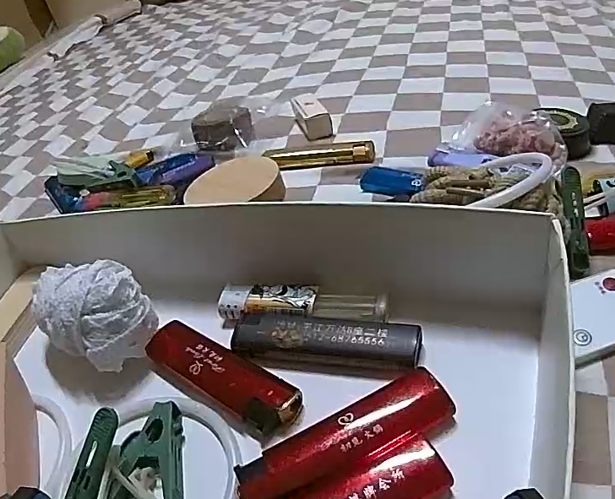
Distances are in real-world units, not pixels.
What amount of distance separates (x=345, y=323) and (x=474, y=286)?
56 mm

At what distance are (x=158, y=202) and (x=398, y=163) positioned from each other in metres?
0.17

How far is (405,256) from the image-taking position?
0.21 metres

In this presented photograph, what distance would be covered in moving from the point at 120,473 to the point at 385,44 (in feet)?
1.73

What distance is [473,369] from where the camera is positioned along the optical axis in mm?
194

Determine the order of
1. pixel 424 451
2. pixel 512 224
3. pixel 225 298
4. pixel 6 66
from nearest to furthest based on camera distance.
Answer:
pixel 424 451 < pixel 512 224 < pixel 225 298 < pixel 6 66

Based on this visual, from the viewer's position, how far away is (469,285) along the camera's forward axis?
210mm

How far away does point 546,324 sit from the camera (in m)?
0.19

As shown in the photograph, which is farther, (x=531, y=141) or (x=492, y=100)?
(x=492, y=100)

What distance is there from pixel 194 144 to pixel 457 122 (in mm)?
221

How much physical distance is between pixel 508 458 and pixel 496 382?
0.109 ft

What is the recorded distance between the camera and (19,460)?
7.24 inches

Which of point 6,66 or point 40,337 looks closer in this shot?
point 40,337

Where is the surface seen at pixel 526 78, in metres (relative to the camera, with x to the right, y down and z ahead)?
(0.195, -0.159, 0.424)

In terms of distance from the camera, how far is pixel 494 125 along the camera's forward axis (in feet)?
1.04

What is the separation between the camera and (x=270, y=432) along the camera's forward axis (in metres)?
0.19

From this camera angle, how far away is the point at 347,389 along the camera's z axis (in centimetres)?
19.8

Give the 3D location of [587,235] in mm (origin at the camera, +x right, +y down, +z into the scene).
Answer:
(141, -12, 238)

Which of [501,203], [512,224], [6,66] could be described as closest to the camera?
[512,224]

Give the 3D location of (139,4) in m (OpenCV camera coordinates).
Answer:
(-0.368, -0.578, 1.066)

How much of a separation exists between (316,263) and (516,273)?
0.283ft

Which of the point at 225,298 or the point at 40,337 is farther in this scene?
the point at 40,337

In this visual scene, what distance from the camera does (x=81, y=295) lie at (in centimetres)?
21.9
